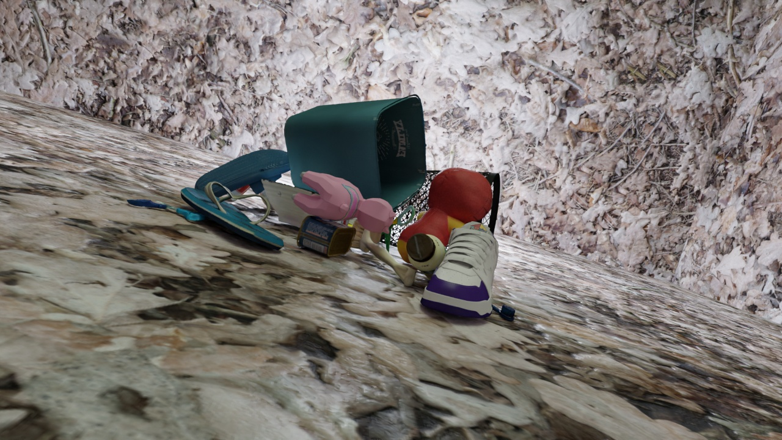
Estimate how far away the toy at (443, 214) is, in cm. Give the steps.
Edges: (466, 169), (410, 263)
Physical size across the line of sight ≈ 20.1 cm
Size in pixels = sqrt((466 - 410)^2 + (263 - 169)^2) = 109 px
Focal length ≈ 560 px
Depth = focal length * physical size / size in pixels = 560 * 20.1 / 109 = 103.3 cm
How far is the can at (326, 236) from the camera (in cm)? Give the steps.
Edges: (299, 229), (350, 246)
Physical size across the line of sight ≈ 8.9 cm
Size in pixels = sqrt((350 - 299)^2 + (246 - 229)^2) = 54 px
Depth = focal length * physical size / size in pixels = 560 * 8.9 / 54 = 92.3 cm
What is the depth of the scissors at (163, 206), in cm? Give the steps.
Edges: (129, 199), (202, 219)
Physical size across the line of sight ≈ 11.8 cm
Size in pixels = sqrt((202 - 129)^2 + (219 - 199)^2) = 76 px
Depth = focal length * physical size / size in pixels = 560 * 11.8 / 76 = 86.9 cm
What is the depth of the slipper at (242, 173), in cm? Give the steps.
Edges: (194, 188), (288, 156)
Physical size across the line of sight ≈ 20.3 cm
Size in pixels = sqrt((288 - 194)^2 + (188 - 156)^2) = 99 px
Depth = focal length * physical size / size in pixels = 560 * 20.3 / 99 = 114.8 cm
